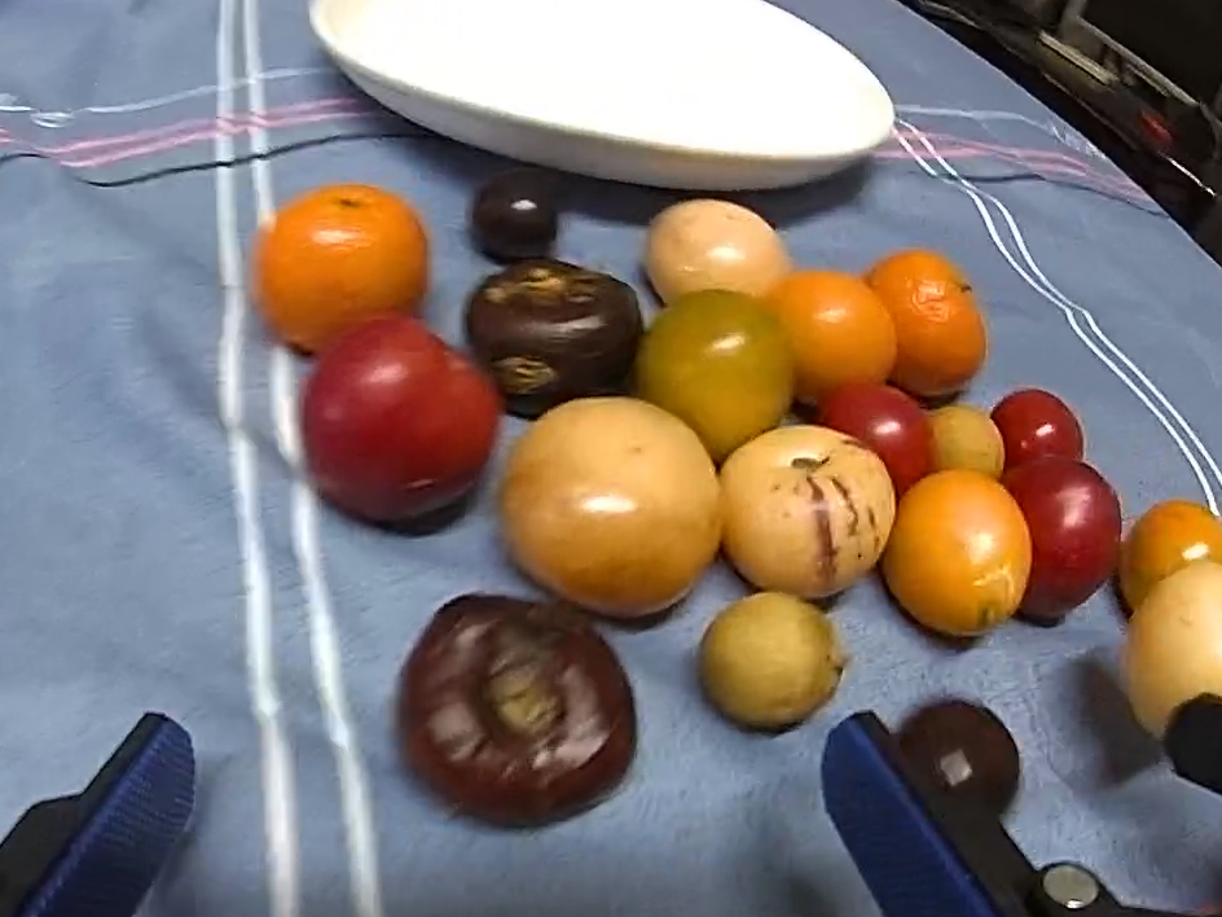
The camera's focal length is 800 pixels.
Would a 0.02 metres gap between the fingers be too small for the dark wrinkly fruit at 517,702?
Options: Yes | No
Answer: Yes
From the dark wrinkly fruit at 517,702 to the white oval plate at 596,65: what is the 3D move in camera-relative left/right, up/down and forward/back?
Options: right: 0.041 metres, then down: 0.235 metres, then forward: 0.204 metres | left: 0.041 metres, then up: 0.235 metres, then forward: 0.204 metres | left: 0.041 metres, then down: 0.235 metres, then forward: 0.204 metres | right: 0.041 metres, then up: 0.235 metres, then forward: 0.204 metres
Answer: right: 0.041 metres, then up: 0.235 metres, then forward: 0.204 metres
